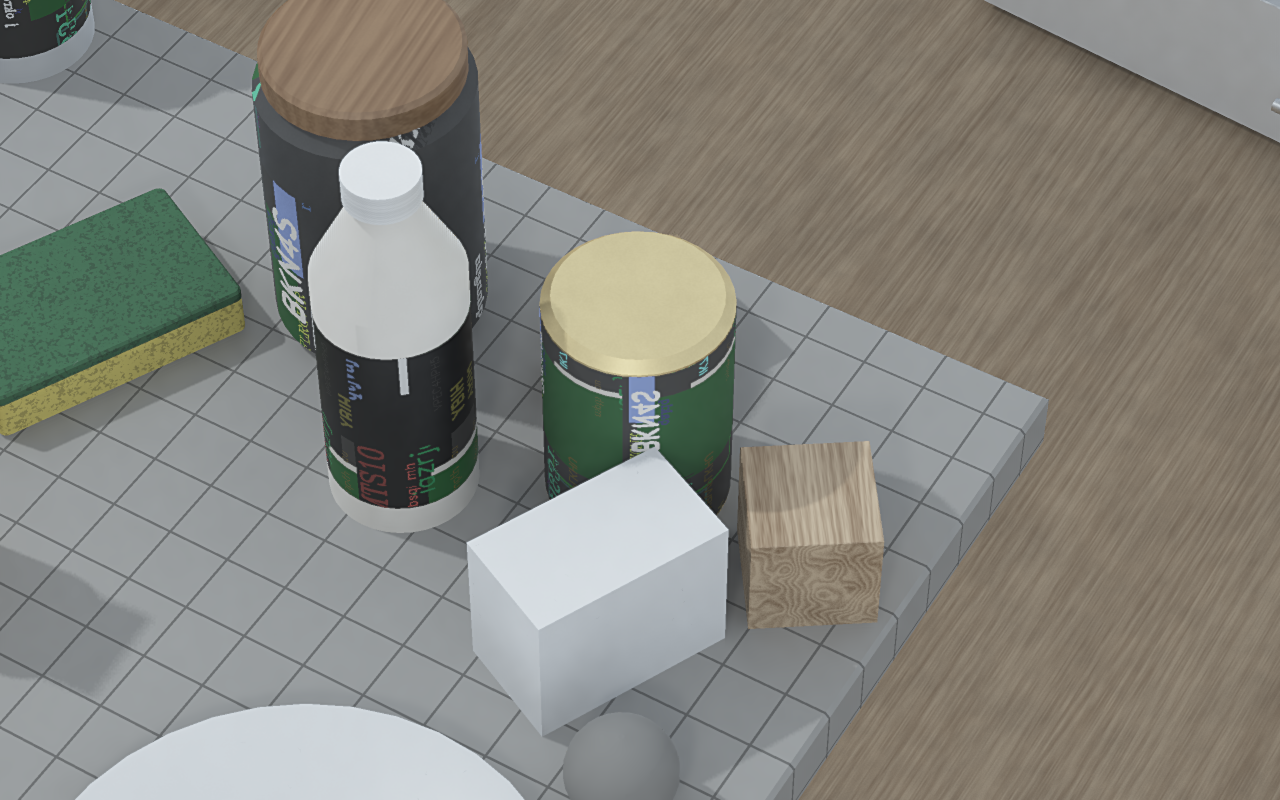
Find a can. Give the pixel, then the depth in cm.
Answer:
(638,361), 125.3 cm

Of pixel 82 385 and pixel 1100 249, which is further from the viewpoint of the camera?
pixel 1100 249

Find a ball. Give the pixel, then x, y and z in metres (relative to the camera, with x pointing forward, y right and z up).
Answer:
[621, 760], at (1.218, -0.007, -0.129)

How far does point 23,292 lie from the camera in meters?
1.392

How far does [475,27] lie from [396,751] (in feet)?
5.336

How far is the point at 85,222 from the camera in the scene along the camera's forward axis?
1.419 meters

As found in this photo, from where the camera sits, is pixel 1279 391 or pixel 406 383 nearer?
pixel 406 383

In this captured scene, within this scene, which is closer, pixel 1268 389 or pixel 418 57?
pixel 418 57

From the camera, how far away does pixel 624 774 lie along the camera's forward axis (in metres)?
1.218

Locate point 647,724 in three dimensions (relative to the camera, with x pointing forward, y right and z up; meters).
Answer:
(1.232, 0.003, -0.117)

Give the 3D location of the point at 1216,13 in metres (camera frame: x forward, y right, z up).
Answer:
(2.668, 0.452, 0.303)

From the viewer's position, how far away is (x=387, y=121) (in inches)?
50.88

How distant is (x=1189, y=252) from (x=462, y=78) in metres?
1.425

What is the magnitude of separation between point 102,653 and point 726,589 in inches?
9.46

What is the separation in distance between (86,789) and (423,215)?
0.796 feet

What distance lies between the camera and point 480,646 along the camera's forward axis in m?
1.292

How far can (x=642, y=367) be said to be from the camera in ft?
4.112

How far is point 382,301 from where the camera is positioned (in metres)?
1.247

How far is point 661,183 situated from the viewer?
2699 millimetres
